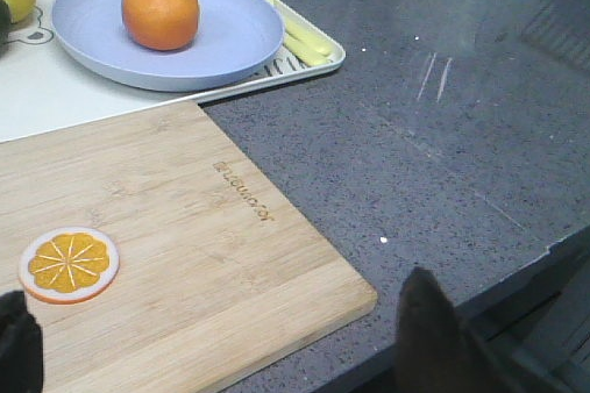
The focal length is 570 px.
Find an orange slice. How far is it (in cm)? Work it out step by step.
Location: (68, 265)
Opposite edges: (19, 265), (118, 265)
Span in pixels = 118 - 19 = 99 px
Physical span: about 5.7 cm
Distance from the camera = focal length * physical span / span in pixels = 570 * 5.7 / 99 = 32.8 cm
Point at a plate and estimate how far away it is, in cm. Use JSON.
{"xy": [241, 28], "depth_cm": 60.0}
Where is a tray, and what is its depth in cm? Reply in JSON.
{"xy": [29, 91], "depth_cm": 49.1}
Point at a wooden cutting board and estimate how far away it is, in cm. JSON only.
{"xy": [228, 283], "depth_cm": 34.7}
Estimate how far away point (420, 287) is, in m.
0.102
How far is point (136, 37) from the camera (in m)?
0.541
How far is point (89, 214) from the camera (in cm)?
37.6
